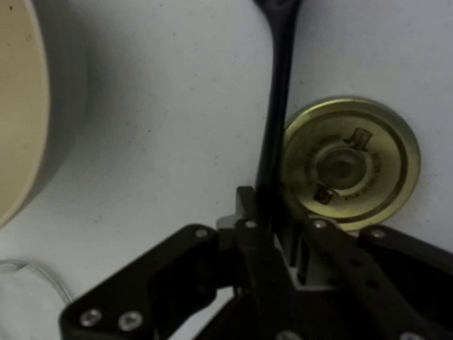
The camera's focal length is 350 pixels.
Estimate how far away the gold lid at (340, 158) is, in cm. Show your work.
Actual size ≈ 6.4 cm
Endpoints: (283, 138), (415, 186)
Apparent size = √((415 - 283)² + (186 - 138)²) = 140 px
Depth = focal length × actual size / apparent size = 350 × 6.4 / 140 = 16.0 cm
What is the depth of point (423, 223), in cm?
17.3
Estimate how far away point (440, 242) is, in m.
0.17
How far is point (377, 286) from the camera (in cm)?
8.8
